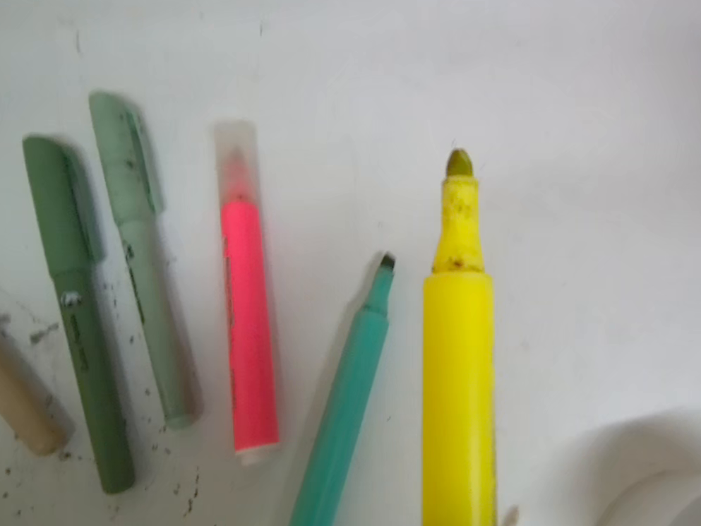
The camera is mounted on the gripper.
<question>I want to know how far the point at [358, 1] is from the camera.
[1] 18 cm [2] 26 cm</question>
<answer>[2] 26 cm</answer>
<question>What is the distance between the camera and the point at [151, 498]?
[1] 19 cm [2] 29 cm</question>
<answer>[1] 19 cm</answer>
<question>how far apart the point at [358, 1] and the point at [374, 171]
[1] 17 cm [2] 9 cm [3] 5 cm [4] 3 cm</question>
<answer>[2] 9 cm</answer>
<question>Quick check: how far is the point at [119, 282] from the point at [156, 341]?
[1] 3 cm [2] 2 cm [3] 5 cm [4] 1 cm</question>
<answer>[1] 3 cm</answer>
<question>Straight-line distance, the point at [151, 498] to the point at [109, 400] (cm)? Round it.</question>
<answer>4 cm</answer>
